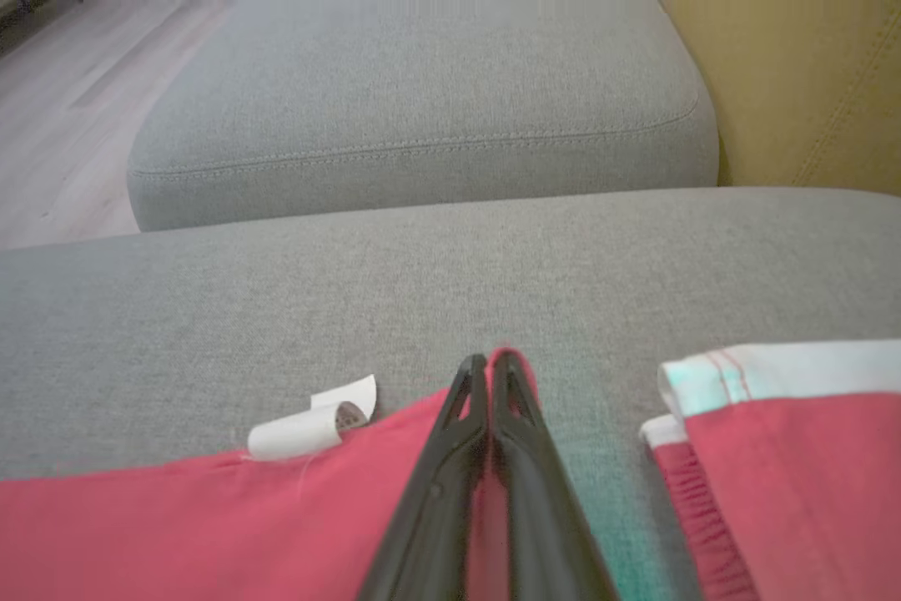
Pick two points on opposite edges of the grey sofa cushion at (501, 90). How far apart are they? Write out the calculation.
Real span ≈ 48.8 cm
Edges: (148, 119), (698, 75)
Apparent span = sqrt((698 - 148)^2 + (119 - 75)^2) = 552 px
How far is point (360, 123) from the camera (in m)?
0.324
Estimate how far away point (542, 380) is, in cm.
15.1
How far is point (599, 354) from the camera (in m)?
0.156
